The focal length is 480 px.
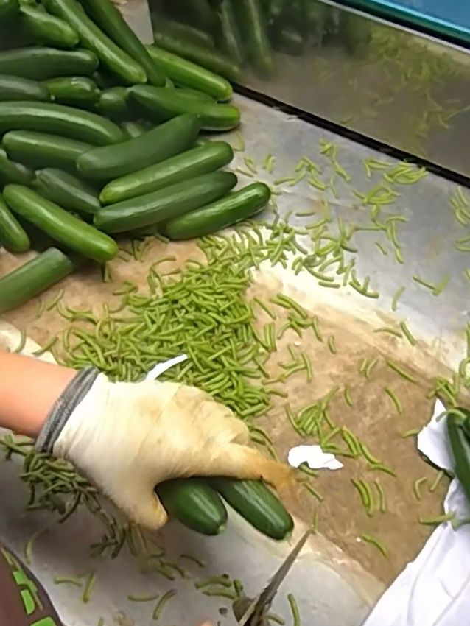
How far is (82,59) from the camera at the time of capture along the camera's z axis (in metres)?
0.506

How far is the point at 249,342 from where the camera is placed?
0.480 m

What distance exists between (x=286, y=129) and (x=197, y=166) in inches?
5.70

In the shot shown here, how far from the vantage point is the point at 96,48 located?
0.519 m

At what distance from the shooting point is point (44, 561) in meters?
0.405

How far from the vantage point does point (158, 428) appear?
0.997ft

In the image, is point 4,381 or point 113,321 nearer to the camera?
point 4,381

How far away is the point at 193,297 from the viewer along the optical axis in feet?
1.586

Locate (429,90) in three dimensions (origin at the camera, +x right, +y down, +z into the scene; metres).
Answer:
(0.247, -0.283, 0.613)

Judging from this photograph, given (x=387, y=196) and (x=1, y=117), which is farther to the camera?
(x=387, y=196)

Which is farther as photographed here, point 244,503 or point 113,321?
point 113,321

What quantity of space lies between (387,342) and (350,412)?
8.1 centimetres

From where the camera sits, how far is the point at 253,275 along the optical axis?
0.511 m

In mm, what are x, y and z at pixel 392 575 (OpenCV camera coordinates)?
(131, 219, 402)

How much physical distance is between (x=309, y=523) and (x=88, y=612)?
0.195 metres

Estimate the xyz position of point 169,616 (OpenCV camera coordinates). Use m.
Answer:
(-0.053, 0.246, 0.391)

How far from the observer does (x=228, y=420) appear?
13.15 inches

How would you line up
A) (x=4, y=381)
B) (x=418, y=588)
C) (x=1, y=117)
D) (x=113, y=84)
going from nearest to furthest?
(x=4, y=381) < (x=418, y=588) < (x=1, y=117) < (x=113, y=84)

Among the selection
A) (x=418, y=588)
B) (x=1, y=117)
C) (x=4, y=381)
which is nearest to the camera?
(x=4, y=381)

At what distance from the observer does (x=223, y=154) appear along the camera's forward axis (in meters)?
0.524

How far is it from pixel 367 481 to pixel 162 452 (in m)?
0.221

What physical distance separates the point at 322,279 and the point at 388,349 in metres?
0.100

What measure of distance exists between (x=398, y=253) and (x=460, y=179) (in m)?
0.129
